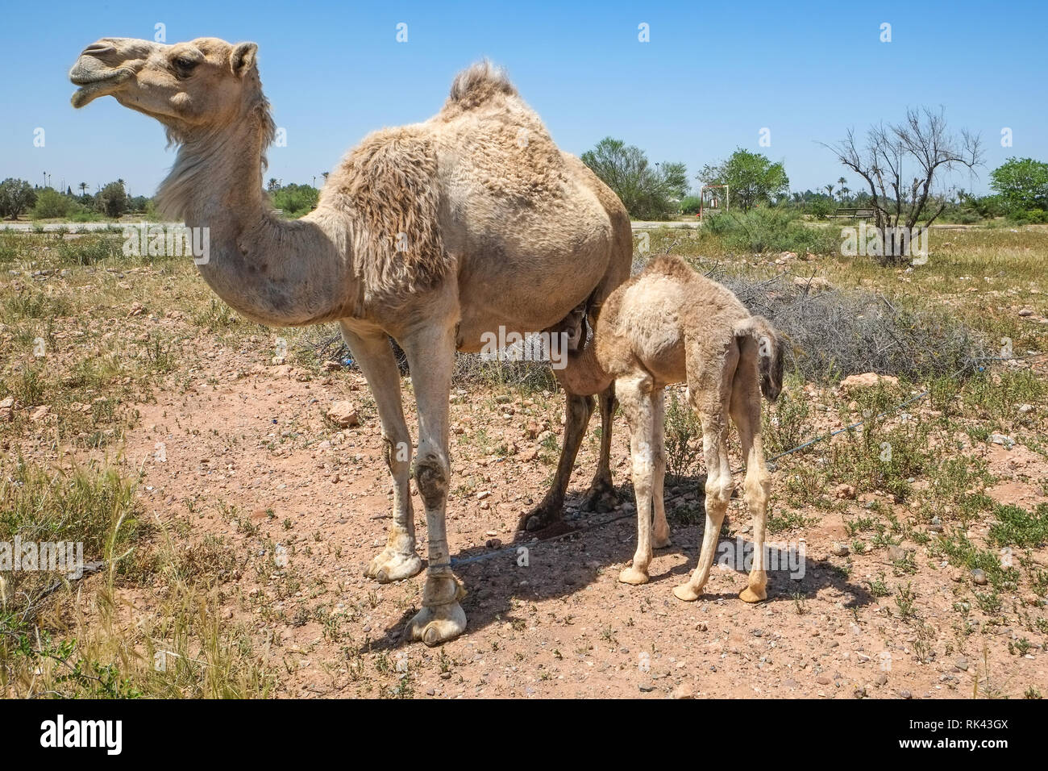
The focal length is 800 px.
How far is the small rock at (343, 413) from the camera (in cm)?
792.6
